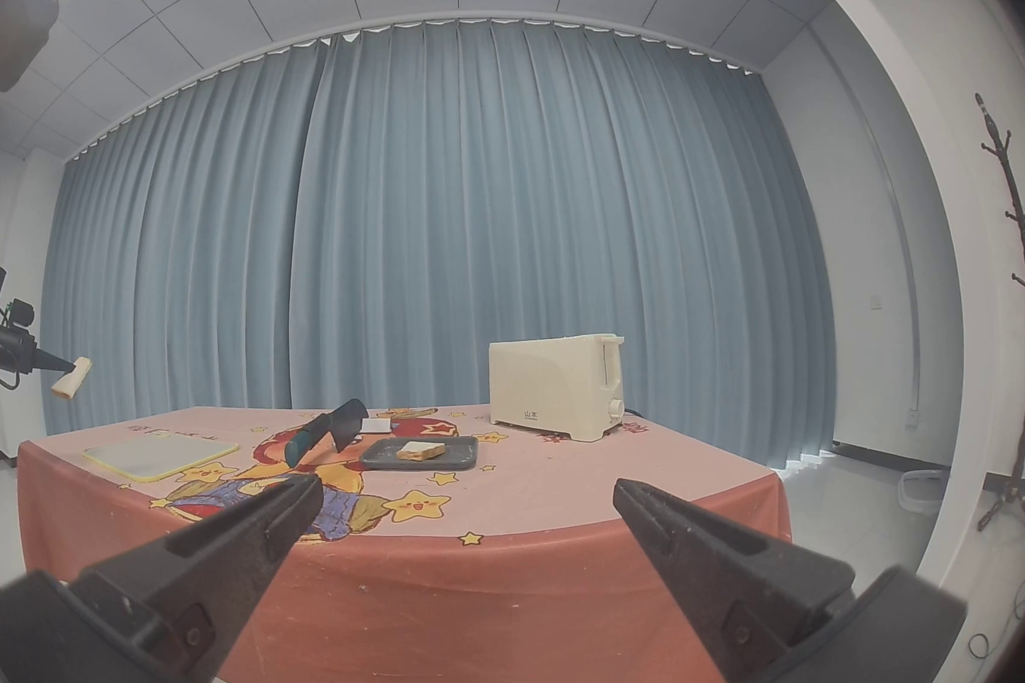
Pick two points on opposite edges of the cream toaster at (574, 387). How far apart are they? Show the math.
Real span ≈ 24.0 cm
Opposite edges: (489, 388), (623, 387)
Span in the image = sqrt((623 - 489)^2 + (388 - 387)^2) = 134 px
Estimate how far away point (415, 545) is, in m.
0.217
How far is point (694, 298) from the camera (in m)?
1.328
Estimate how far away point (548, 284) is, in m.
1.346
